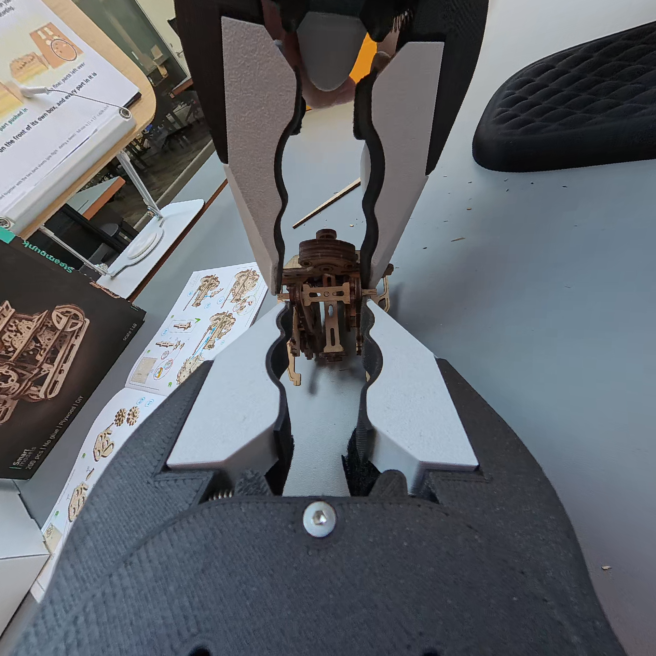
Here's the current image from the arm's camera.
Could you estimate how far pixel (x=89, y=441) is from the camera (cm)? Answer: 25.1 cm
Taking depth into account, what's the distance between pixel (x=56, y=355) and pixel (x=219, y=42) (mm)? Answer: 325 mm
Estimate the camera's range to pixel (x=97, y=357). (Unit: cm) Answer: 30.4 cm
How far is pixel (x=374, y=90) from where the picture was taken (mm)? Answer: 98 mm
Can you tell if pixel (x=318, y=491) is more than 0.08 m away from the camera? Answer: yes
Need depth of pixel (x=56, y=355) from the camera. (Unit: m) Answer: 0.276 m
